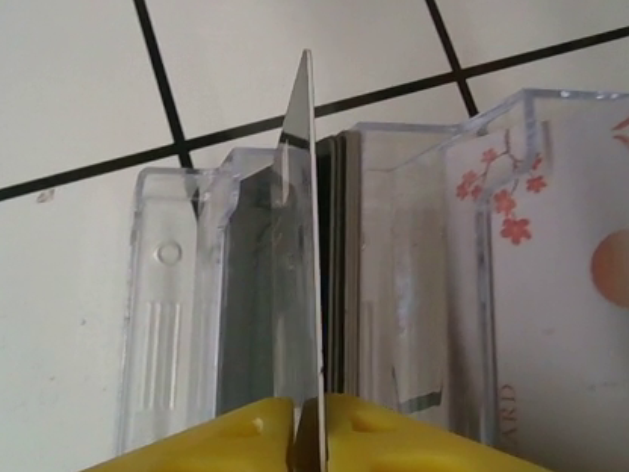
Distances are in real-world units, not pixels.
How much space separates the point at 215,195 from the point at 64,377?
0.069m

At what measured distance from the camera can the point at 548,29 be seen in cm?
21.7

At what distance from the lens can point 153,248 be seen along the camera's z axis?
18.1 centimetres

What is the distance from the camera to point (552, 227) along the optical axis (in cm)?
10.5

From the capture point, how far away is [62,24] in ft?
0.619

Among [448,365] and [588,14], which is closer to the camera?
[448,365]

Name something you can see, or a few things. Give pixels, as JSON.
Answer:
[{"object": "clear plastic box", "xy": [418, 265]}, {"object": "thin credit card", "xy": [306, 248]}]

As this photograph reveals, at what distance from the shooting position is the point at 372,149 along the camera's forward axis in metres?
0.118

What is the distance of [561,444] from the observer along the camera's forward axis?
3.93 inches

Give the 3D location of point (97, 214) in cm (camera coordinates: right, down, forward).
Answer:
(-6.7, -0.7, 18.1)

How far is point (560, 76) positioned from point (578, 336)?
14.3 centimetres

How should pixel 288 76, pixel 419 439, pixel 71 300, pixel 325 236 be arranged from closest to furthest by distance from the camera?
pixel 419 439 → pixel 325 236 → pixel 71 300 → pixel 288 76

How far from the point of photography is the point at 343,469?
0.227ft

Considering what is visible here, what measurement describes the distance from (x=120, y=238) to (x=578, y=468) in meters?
0.136

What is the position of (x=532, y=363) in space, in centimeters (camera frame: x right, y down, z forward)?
(3.8, 2.2, 10.5)

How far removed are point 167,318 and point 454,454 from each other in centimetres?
12.2

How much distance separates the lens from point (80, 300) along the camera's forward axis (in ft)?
0.576
